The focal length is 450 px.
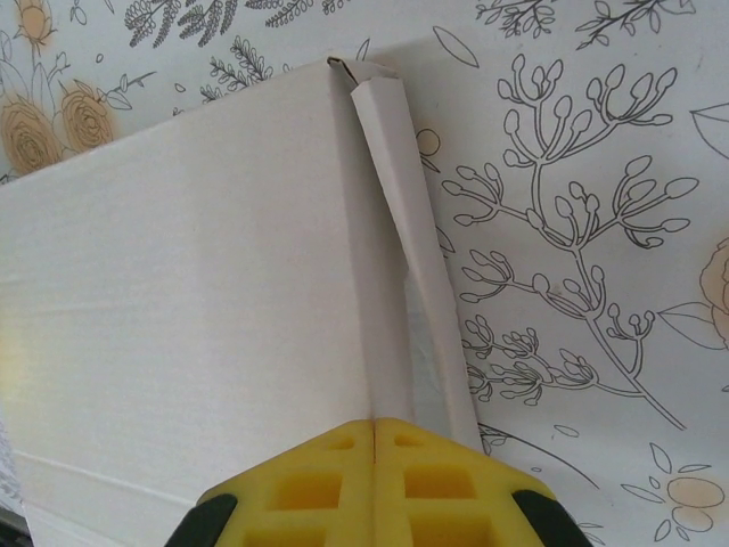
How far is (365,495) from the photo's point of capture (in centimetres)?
6.3

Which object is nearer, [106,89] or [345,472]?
[345,472]

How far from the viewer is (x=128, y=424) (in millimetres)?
146

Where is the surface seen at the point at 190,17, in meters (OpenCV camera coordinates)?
(-0.052, -0.076, 0.130)

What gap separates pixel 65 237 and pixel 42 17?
0.081 metres

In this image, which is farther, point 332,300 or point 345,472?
point 332,300

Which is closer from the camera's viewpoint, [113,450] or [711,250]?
[711,250]

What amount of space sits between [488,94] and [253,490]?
3.77 inches

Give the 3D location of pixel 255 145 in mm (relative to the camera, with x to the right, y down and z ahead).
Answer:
(-25, -28, 98)

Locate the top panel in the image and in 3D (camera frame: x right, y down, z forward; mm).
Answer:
(171, 295), at (-53, 6, 120)

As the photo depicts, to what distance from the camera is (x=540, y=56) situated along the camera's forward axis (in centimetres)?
9.7

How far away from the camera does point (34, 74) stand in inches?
6.61

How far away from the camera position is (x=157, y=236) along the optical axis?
11.8 centimetres

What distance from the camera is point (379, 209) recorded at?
0.331 feet

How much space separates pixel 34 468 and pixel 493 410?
0.661 feet

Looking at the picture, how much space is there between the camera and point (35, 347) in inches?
6.59

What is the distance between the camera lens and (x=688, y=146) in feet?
0.303

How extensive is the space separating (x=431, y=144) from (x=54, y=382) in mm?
163
